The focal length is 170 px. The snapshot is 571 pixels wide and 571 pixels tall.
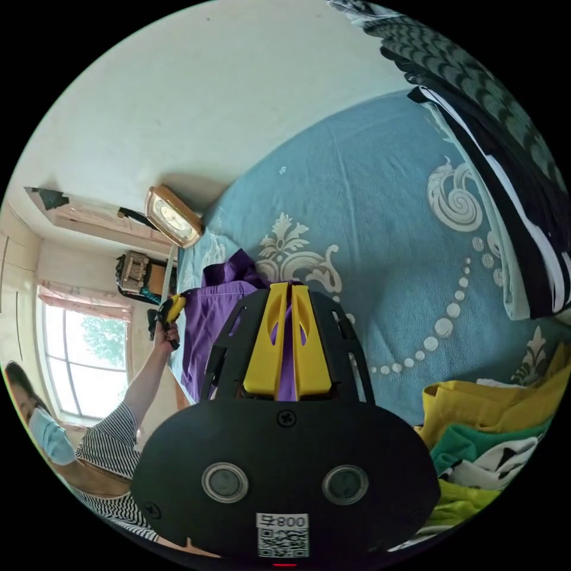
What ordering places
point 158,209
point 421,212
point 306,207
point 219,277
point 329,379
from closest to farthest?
point 329,379
point 421,212
point 306,207
point 219,277
point 158,209

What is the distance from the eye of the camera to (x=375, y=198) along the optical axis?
0.236 metres

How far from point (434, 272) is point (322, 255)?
18.8 cm

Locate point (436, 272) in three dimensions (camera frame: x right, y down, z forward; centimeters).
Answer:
(19.4, -2.4, 16.8)

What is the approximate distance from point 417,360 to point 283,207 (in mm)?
419

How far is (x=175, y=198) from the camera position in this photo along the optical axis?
2.345ft

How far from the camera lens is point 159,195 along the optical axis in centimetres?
64.5

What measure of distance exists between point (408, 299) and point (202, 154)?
33.43 inches

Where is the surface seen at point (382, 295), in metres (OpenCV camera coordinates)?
(0.134, 0.008, 0.218)

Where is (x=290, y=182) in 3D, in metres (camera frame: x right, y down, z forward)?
(0.004, -0.284, 0.392)

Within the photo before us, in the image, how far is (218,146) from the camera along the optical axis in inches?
19.01

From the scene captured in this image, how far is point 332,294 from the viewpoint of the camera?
0.275 m

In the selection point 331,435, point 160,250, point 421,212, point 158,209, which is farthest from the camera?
point 160,250

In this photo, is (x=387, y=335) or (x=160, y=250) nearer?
(x=387, y=335)

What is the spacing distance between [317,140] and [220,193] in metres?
0.645

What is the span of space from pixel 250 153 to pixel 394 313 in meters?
0.722

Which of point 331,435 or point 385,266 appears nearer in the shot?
point 331,435

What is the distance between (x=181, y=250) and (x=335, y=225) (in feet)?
4.327

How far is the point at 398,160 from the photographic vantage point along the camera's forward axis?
0.672 feet

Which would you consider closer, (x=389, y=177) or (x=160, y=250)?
(x=389, y=177)

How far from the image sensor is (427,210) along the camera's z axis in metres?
0.177

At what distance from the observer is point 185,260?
109.5 centimetres

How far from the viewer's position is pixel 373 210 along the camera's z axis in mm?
239
